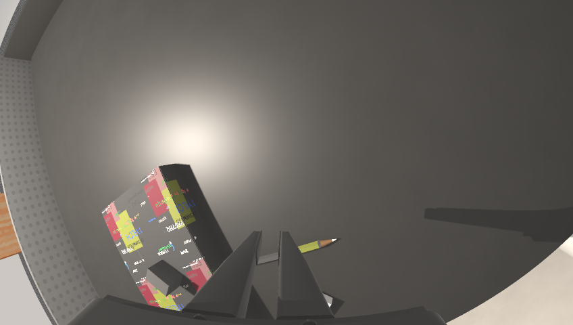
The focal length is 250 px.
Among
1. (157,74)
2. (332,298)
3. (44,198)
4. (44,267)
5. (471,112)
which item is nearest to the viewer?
(471,112)

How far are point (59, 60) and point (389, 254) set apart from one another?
0.745m

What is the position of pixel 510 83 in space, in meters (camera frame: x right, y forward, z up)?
(0.255, 0.201, 0.090)

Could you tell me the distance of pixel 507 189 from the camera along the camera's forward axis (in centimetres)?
21.4

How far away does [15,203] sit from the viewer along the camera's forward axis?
13.21 inches

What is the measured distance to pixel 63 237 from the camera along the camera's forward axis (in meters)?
0.428

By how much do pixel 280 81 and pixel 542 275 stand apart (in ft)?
2.657

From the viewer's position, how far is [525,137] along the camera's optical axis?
7.94 inches

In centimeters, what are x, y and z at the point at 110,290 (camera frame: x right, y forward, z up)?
(-37.2, 40.2, -26.9)

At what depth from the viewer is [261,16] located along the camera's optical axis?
269 mm

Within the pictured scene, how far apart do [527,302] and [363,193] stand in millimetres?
623

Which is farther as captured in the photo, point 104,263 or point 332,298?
point 104,263

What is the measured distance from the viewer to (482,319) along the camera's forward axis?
0.438m

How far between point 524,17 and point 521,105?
120 mm

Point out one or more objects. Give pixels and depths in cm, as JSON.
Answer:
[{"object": "book", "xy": [164, 235], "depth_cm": 29.2}, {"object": "block", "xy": [163, 277], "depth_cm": 26.9}, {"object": "pencil", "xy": [302, 248], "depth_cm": 27.3}]

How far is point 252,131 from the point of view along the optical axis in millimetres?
284

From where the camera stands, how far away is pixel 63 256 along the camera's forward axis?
40.5 cm

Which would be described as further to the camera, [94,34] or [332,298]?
[94,34]
